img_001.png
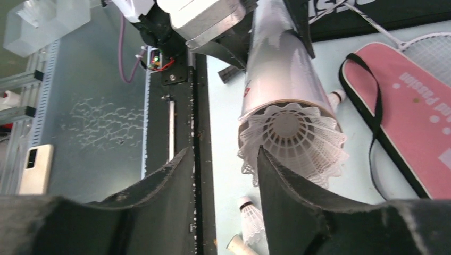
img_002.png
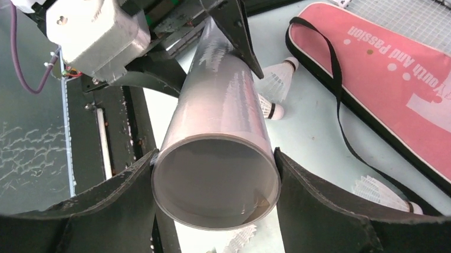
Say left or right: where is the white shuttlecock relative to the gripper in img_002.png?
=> right
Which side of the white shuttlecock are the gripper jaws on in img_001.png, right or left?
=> left
